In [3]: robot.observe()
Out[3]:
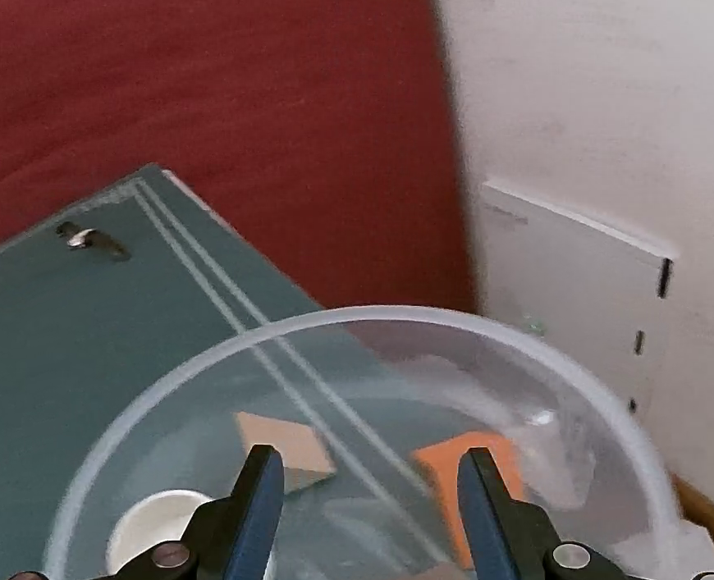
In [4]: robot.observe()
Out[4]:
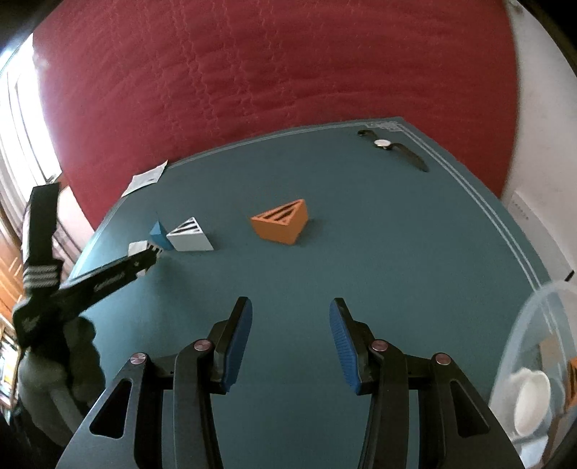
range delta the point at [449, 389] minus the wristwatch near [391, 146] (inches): -11
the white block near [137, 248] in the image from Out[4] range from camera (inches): 8
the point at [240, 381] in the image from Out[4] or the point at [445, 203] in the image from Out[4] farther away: point at [445, 203] in the image from Out[4]
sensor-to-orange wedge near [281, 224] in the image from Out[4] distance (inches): 8
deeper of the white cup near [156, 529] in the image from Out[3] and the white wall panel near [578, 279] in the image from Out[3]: white wall panel
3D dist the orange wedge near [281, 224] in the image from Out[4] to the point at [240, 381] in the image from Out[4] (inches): 6
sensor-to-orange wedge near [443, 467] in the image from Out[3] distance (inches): 7
